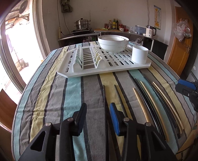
**Question:** Need the camera-distance difference: the point at (44, 107) minus the point at (60, 140).
A) 7 centimetres B) 12 centimetres
**Answer:** B

**Question:** what depth is the black chopstick near (104, 98) at
A) 17 centimetres B) 27 centimetres
**Answer:** A

**Question:** between the point at (144, 29) and the point at (135, 91) which is further from camera
A) the point at (144, 29) B) the point at (135, 91)
**Answer:** A

